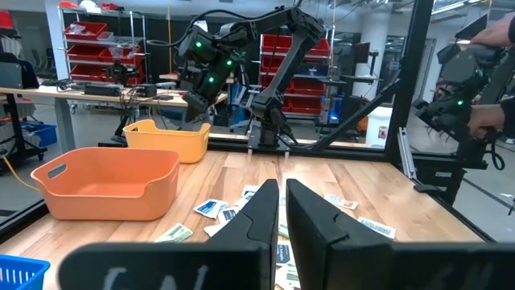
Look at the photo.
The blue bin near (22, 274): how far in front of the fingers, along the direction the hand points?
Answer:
Approximately 10.0 centimeters.
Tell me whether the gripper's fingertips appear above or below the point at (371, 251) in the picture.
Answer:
Above.
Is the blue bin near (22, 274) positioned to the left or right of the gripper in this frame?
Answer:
left
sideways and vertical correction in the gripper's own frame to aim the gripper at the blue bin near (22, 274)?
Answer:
Left by 24.5 centimeters, down by 14.9 centimeters.
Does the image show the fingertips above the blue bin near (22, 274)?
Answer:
Yes.
